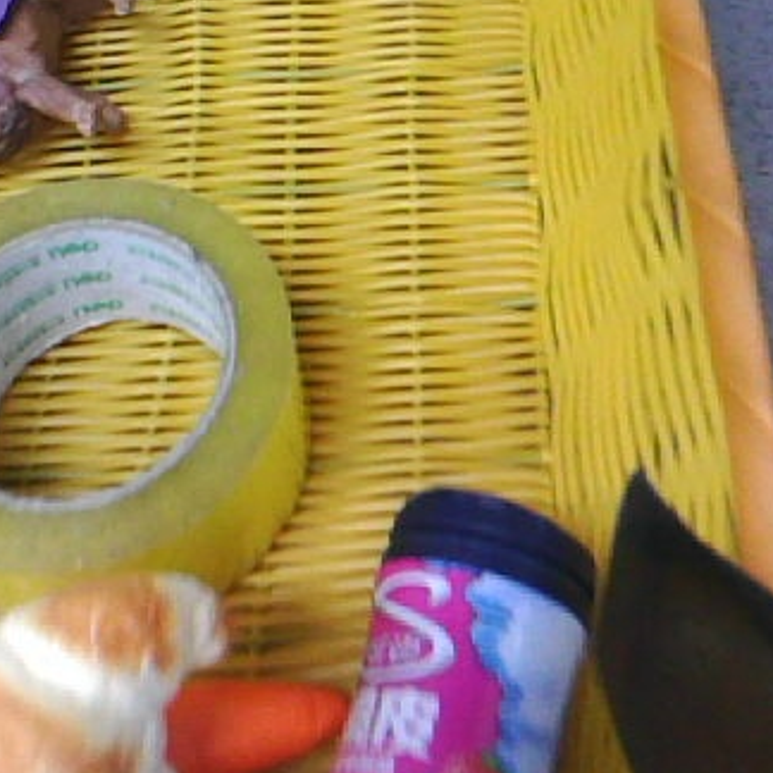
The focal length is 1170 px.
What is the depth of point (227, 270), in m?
0.298
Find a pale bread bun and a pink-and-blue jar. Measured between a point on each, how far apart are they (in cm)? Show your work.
Pale bread bun: pixel (72, 726), depth ≈ 21.4 cm
Pink-and-blue jar: pixel (468, 702), depth ≈ 24.0 cm
Difference in the image plane ≈ 7.7 cm
Depth difference = 24.0 - 21.4 = 2.6 cm
Distance = √(difference in the image plane² + depth difference²) = √(7.7² + 2.6²) = 8.1 cm
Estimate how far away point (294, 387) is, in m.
0.281
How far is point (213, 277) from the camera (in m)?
0.297
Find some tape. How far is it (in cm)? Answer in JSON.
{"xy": [87, 380], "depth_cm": 34.5}
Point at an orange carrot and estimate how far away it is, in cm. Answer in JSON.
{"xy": [256, 726], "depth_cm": 26.6}
